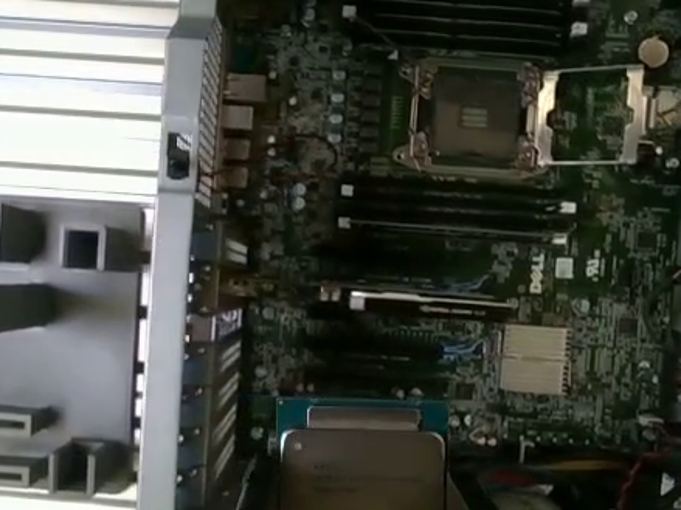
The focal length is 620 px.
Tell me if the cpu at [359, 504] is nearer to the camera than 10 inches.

Yep

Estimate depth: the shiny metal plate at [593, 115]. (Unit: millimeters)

Approx. 422 millimeters

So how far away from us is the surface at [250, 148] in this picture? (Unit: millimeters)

Approx. 406 millimeters

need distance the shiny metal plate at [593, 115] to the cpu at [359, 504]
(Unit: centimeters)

Approx. 35.1 centimeters

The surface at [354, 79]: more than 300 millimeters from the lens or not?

Yep

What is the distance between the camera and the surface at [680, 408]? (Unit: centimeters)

Approx. 41.5 centimeters

